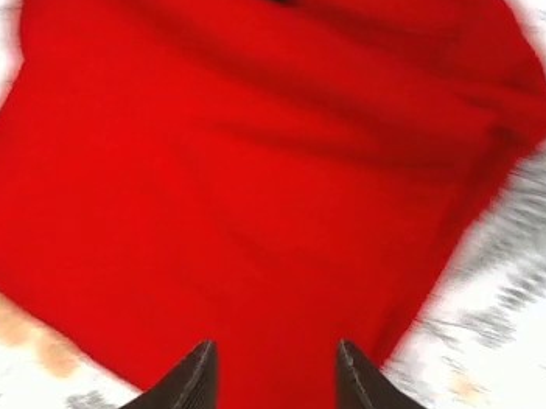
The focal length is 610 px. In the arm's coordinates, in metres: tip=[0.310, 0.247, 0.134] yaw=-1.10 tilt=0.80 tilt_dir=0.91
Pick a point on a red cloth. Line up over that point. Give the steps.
Red cloth: pixel (215, 160)
Going straight down, the gripper lands at: (381, 286)
Error right in the picture ≈ -0.073 m
Error up in the picture ≈ 0.049 m
Picture right, in the arm's axes = (cos(yaw), sin(yaw)) = (cos(-1.10), sin(-1.10)) = (0.454, -0.891)
Picture up, in the arm's axes = (-sin(yaw), cos(yaw)) = (0.891, 0.454)
Move = error right × picture right + error up × picture up = -0.073 × (0.454, -0.891) + 0.049 × (0.891, 0.454) = (0.011, 0.087) m
Goal = tip + move = (0.310, 0.247) + (0.011, 0.087) = (0.321, 0.334) m
Length of the move = √(0.011² + 0.087²) = 0.088 m
Lined up before the move (within 0.02 m)? 0.088 ≥ 0.02, so no
